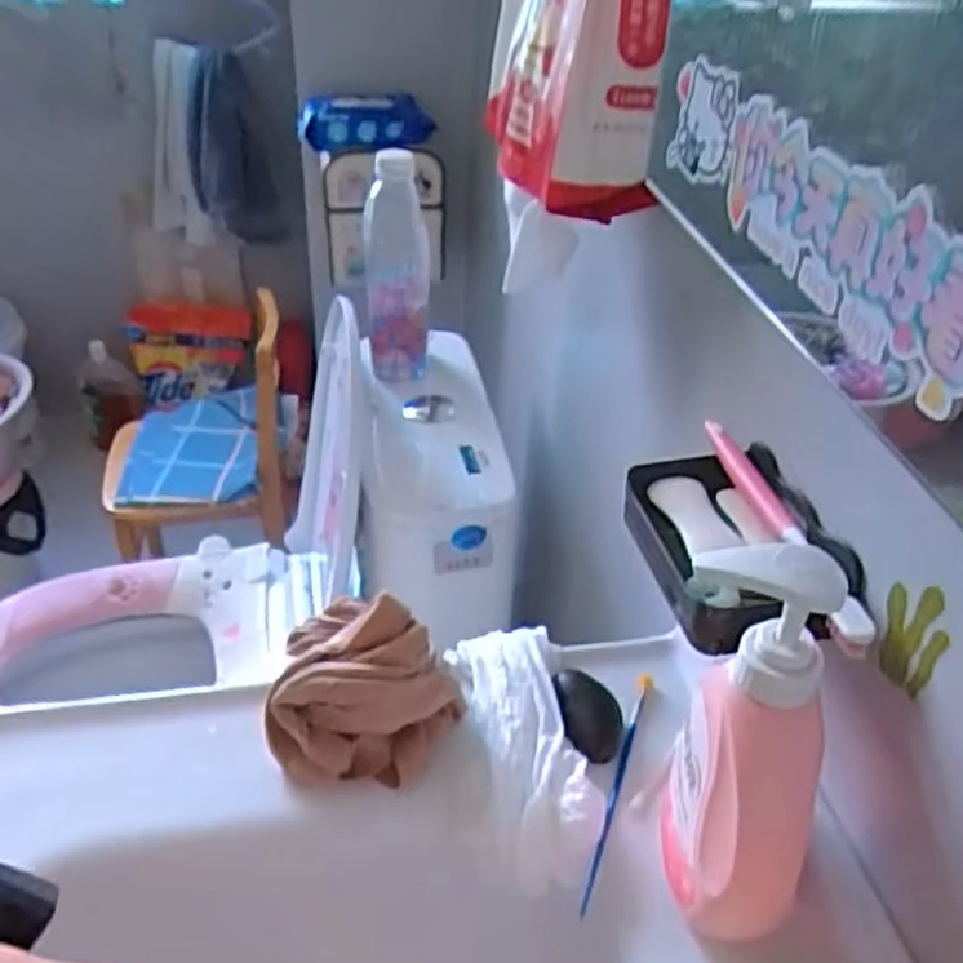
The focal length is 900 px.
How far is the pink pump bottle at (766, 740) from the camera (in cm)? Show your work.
Endpoints: (776, 543), (722, 939)
Real size ~ 17.9 cm
Size in the image = sqrt((776 - 722)**2 + (939 - 543)**2) = 400 px
Distance = focal length * real size / size in the image = 900 * 17.9 / 400 = 40.3 cm
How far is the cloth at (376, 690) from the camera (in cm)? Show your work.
Endpoints: (265, 703), (464, 703)
Real size ~ 11.6 cm
Size in the image = 464 - 265 = 199 px
Distance = focal length * real size / size in the image = 900 * 11.6 / 199 = 52.5 cm
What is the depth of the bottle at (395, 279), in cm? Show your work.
Endpoints: (391, 148), (402, 381)
Real size ~ 25.9 cm
Size in the image = sqrt((402 - 391)**2 + (381 - 148)**2) = 233 px
Distance = focal length * real size / size in the image = 900 * 25.9 / 233 = 100.0 cm
